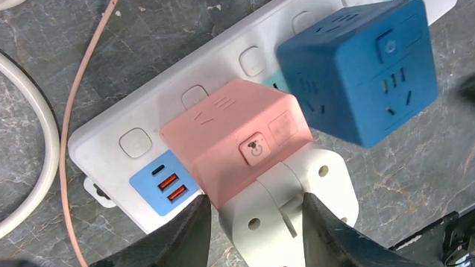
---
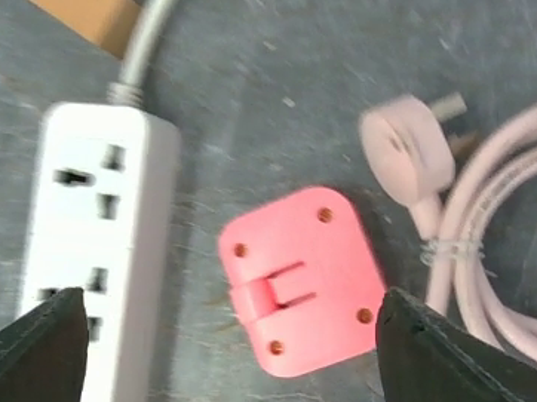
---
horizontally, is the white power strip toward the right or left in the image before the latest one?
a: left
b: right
a
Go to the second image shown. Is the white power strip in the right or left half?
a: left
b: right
a
